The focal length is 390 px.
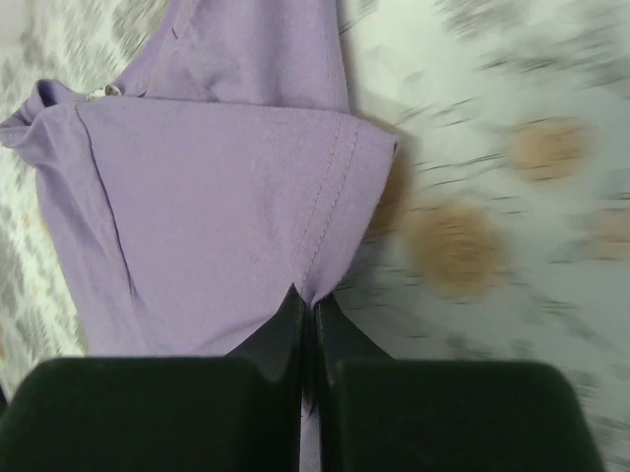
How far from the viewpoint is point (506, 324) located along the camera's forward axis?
11.2 cm

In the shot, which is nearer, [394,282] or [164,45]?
[394,282]

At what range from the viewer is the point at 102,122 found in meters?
0.218

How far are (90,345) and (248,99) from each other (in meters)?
0.232

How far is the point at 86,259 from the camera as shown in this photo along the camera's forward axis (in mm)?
258

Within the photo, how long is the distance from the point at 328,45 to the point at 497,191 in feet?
0.236

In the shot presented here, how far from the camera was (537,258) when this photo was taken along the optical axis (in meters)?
0.104

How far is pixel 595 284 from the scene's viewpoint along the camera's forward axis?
0.321 feet

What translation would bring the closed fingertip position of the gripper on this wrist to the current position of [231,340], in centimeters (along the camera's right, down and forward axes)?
(-3.8, 2.9, 3.5)

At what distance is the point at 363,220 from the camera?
0.128m

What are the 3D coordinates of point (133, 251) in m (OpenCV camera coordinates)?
(-0.106, 0.006, 0.225)

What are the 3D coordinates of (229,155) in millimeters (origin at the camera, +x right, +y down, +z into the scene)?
(-36, -36, 163)

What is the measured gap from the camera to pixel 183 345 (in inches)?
8.31

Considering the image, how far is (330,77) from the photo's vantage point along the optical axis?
130mm

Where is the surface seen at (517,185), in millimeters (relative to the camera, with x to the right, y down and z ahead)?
(55, -15, 106)

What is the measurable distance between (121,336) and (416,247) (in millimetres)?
213

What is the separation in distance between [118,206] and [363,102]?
0.165 metres

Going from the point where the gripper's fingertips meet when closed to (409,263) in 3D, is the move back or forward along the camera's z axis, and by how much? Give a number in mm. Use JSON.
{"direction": "back", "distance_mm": 20}

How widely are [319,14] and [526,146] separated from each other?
0.257ft

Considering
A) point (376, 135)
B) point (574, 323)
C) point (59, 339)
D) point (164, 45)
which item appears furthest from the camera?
point (59, 339)

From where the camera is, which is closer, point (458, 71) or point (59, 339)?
point (458, 71)

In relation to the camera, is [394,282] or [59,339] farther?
[59,339]

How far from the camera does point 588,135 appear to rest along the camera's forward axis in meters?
0.095

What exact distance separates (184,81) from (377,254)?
118mm

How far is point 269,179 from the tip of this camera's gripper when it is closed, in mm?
46

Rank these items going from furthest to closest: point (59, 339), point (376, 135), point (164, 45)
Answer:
point (59, 339) → point (164, 45) → point (376, 135)

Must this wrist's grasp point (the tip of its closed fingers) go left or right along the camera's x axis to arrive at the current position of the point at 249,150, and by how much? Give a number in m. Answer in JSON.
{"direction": "left", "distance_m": 0.025}
